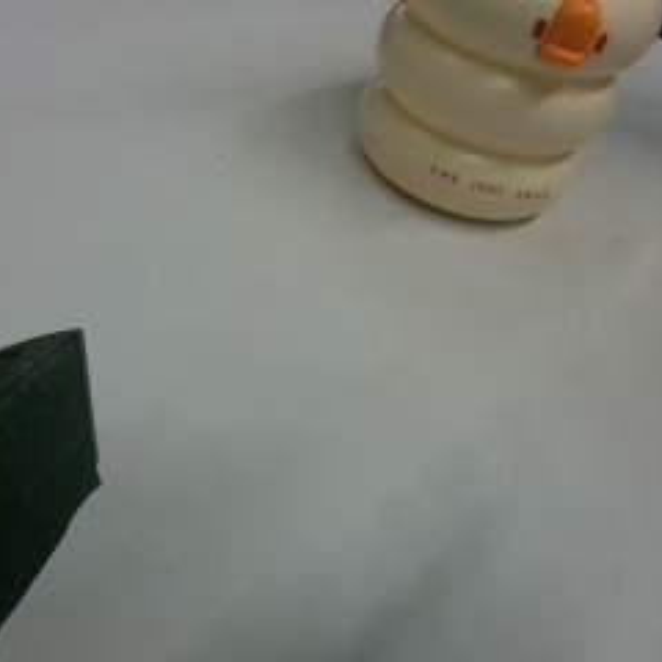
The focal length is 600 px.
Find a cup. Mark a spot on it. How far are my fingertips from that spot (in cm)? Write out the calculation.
Where the fingertips would meet: at (382, 371), depth ≈ 11.4 cm
Cup: at (497, 106), depth ≈ 21.7 cm
Forward = object depth − fingertip depth = 21.7 − 11.4 = 10.3 cm
Right of the fingertips ≈ 5.1 cm
Down from the fingertips ≈ -8.9 cm
Total distance = √(forward² + right² + down²) = √(10.3² + 5.1² + (-8.9)²) = 14.5 cm
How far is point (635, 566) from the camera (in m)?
0.165
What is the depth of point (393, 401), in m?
0.185
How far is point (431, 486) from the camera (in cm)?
16.8
